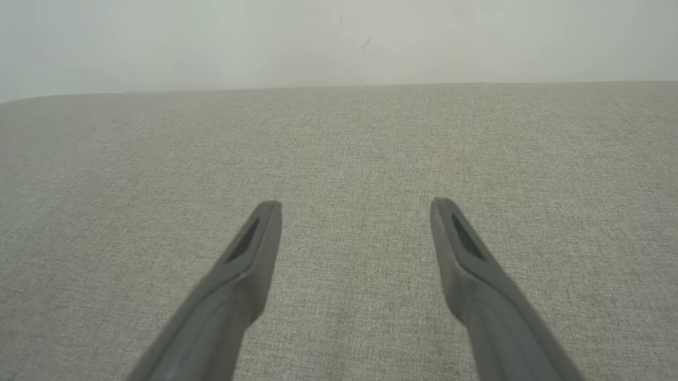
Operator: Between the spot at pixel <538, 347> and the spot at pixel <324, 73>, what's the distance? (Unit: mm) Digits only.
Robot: 565
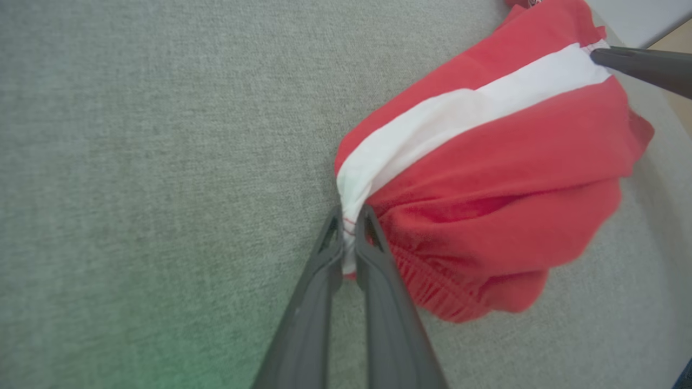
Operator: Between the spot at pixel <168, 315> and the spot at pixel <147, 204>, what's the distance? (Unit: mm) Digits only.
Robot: 38
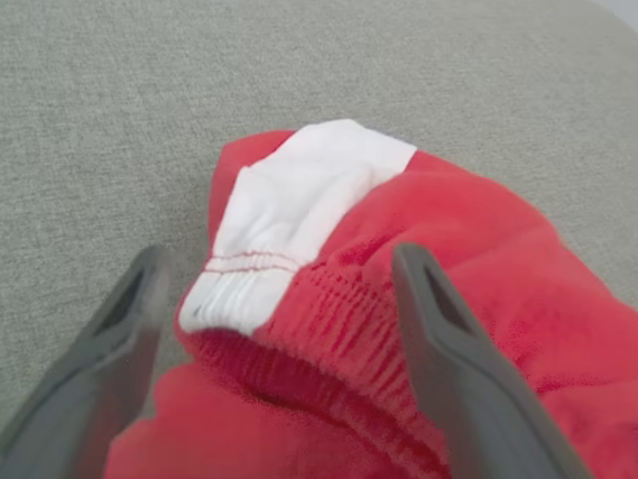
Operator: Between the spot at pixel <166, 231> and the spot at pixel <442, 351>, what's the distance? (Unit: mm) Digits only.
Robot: 123
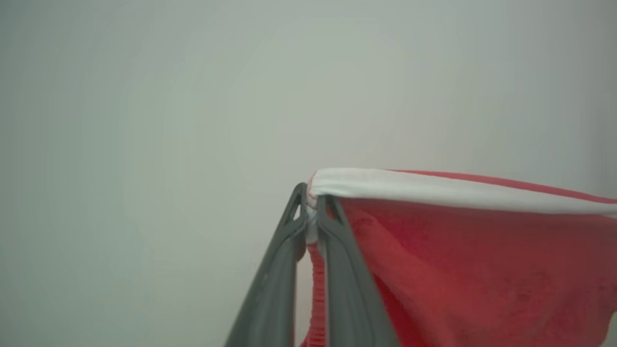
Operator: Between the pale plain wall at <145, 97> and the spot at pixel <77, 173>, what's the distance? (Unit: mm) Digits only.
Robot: 110
